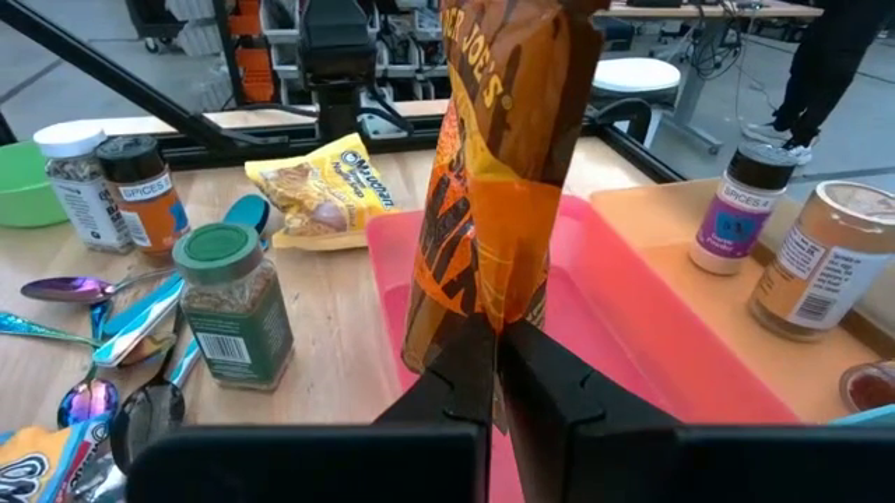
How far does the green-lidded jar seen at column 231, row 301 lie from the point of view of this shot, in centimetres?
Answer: Maybe 25.1 cm.
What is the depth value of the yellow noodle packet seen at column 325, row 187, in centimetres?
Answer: 41.4 cm, roughly.
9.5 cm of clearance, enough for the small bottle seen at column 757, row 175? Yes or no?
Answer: yes
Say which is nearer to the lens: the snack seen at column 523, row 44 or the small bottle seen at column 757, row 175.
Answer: the snack
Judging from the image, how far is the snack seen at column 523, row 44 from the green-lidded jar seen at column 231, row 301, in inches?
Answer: Estimated: 8.9 in.
